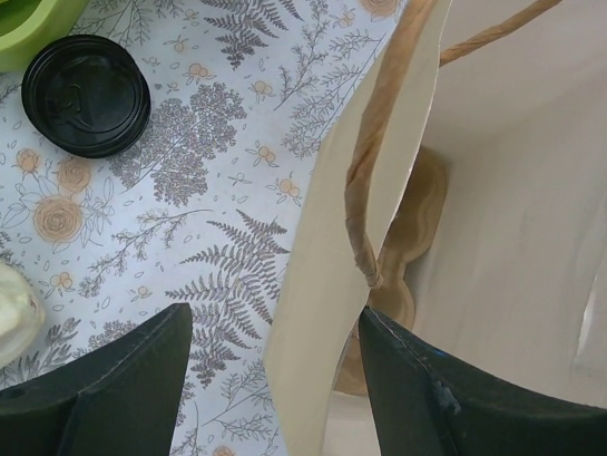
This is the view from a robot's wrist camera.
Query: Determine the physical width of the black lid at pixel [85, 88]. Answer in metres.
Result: I'd put it at 0.097 metres.
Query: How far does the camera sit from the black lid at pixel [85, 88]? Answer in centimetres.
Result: Looks like 34.9 centimetres.
